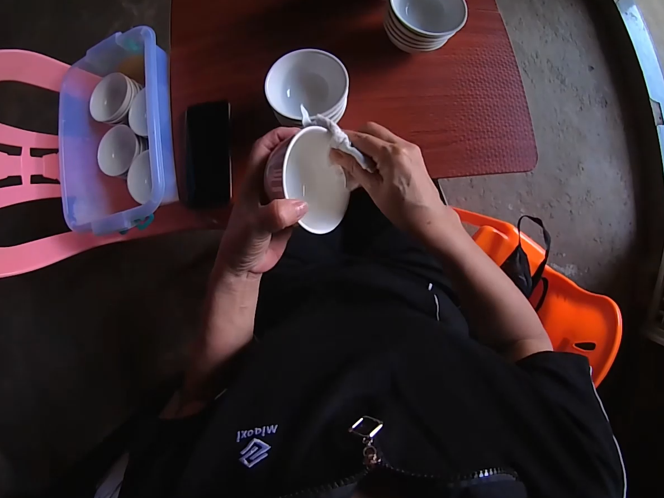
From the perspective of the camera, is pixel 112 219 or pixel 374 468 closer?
pixel 374 468

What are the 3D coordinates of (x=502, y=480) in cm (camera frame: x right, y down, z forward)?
(9.4, 12.3, 13.6)

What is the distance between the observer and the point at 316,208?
0.35m

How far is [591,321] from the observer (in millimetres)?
580

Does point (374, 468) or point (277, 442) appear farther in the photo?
point (277, 442)

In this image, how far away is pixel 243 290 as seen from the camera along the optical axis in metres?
0.33

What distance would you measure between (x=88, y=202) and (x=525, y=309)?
700 millimetres

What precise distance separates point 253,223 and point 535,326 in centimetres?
33.5

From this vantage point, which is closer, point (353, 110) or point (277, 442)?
point (277, 442)

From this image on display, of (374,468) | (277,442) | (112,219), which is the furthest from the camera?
(112,219)

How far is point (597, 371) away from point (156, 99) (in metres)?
0.95

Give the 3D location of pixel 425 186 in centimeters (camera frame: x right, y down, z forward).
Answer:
(8.7, -5.8, 30.8)

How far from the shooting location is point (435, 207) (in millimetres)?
312

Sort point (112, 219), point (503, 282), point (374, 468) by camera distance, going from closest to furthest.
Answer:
point (374, 468) → point (503, 282) → point (112, 219)

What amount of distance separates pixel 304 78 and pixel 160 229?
0.37 metres

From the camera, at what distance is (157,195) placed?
1.436 ft

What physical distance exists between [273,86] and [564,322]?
0.78 m

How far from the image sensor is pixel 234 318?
339 millimetres

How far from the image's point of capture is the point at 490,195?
1.00 meters

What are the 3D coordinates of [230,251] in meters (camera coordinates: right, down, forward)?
(-0.092, 0.002, 0.303)

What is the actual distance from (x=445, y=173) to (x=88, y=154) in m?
0.62

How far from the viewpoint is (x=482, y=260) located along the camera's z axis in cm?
33.3

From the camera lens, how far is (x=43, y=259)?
1.421 ft
